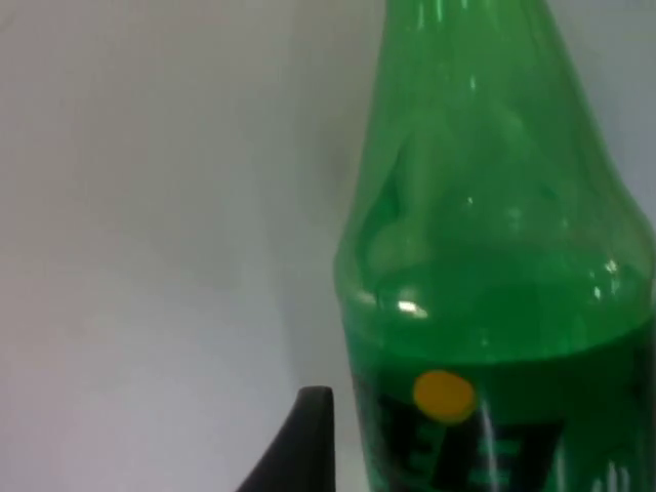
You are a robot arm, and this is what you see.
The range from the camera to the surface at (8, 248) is 15.3cm.
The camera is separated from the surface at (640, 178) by 16.0cm.
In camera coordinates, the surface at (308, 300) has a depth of 16.2cm.
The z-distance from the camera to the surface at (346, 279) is 15.8cm.
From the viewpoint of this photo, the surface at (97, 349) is 16.1cm away.
